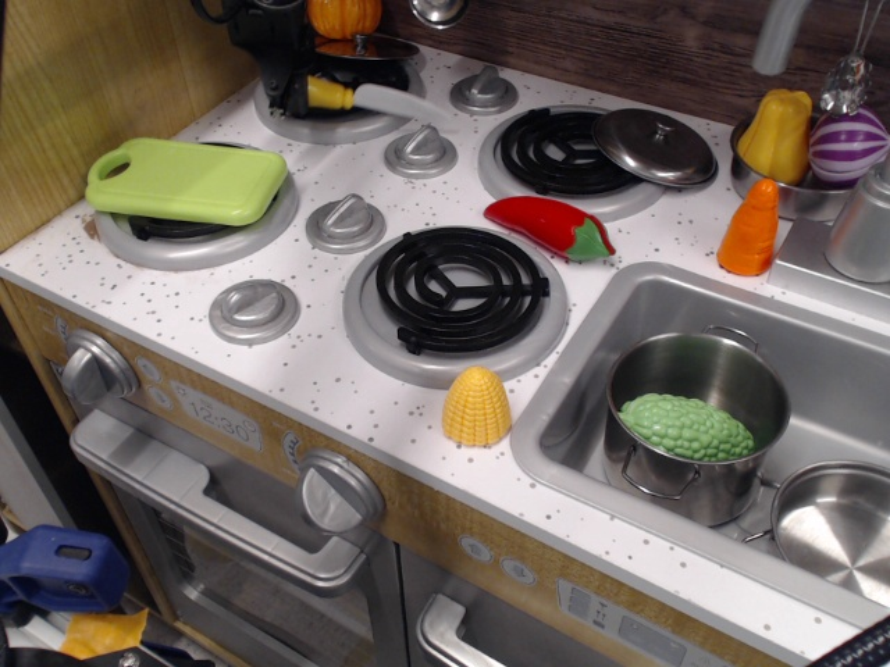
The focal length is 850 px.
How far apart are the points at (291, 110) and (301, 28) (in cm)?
6.9
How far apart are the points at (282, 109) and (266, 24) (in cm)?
5.6
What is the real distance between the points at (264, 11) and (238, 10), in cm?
2.1
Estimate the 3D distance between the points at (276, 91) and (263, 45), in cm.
3.7
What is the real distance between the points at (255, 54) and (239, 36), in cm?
1.5
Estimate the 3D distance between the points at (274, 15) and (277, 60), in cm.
3.4
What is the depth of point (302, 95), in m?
0.605
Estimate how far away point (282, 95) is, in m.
0.590
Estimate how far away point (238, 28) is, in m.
0.567
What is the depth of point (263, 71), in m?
0.575
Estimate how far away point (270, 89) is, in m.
0.569
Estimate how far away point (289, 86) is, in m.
0.595
